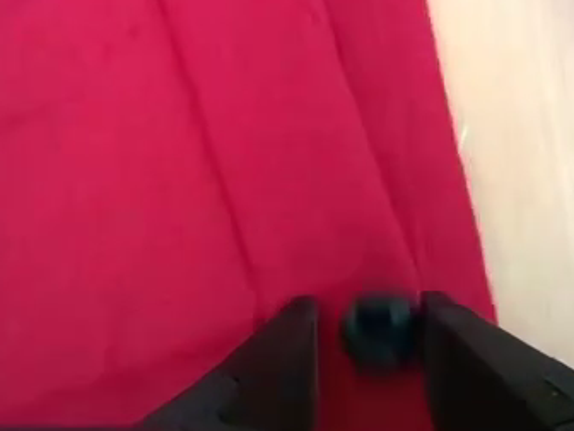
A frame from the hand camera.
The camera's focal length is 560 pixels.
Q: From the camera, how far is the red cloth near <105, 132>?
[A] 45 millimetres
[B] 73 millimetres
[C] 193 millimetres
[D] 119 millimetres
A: D
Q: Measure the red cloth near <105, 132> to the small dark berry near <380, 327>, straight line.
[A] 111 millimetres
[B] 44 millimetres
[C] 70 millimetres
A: C
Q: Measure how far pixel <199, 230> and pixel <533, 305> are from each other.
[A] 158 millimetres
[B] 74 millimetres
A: B
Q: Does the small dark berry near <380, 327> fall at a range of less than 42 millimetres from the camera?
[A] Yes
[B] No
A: B
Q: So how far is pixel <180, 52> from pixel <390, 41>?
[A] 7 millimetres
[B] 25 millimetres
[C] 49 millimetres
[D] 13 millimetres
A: C
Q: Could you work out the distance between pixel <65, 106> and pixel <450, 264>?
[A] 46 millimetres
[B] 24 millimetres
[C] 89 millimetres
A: C
